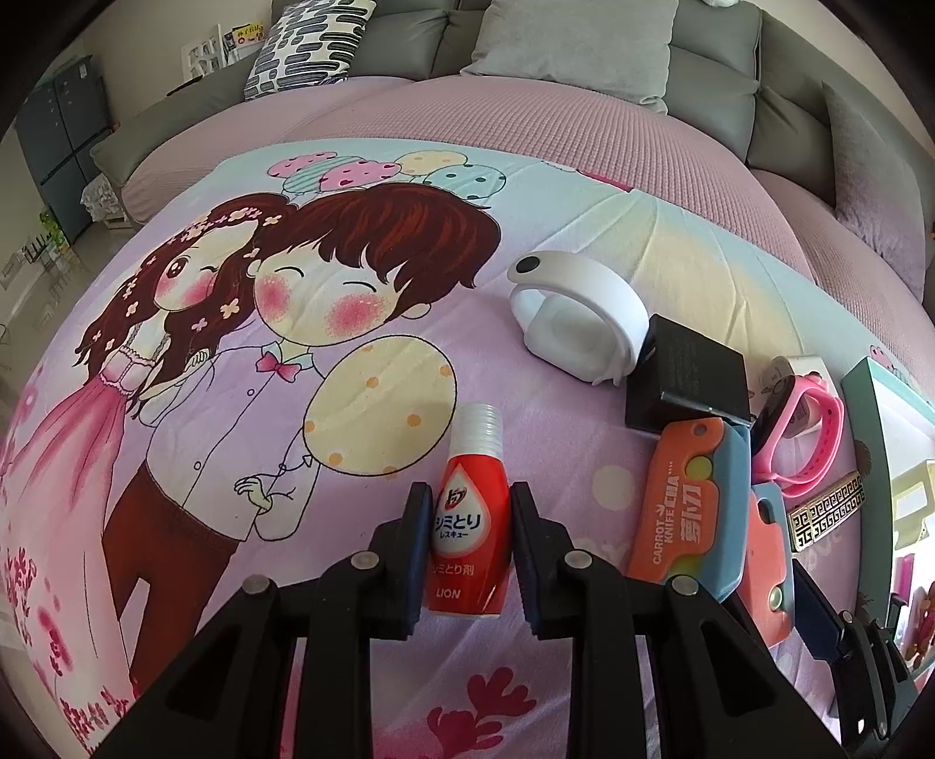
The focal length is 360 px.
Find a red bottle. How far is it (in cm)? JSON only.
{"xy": [468, 573], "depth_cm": 9.4}
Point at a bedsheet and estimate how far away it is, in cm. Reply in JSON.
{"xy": [280, 349], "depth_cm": 15.6}
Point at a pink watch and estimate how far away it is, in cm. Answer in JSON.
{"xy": [767, 431], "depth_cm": 11.1}
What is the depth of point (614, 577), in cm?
6.9
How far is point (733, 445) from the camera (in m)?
0.102
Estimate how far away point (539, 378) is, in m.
0.147
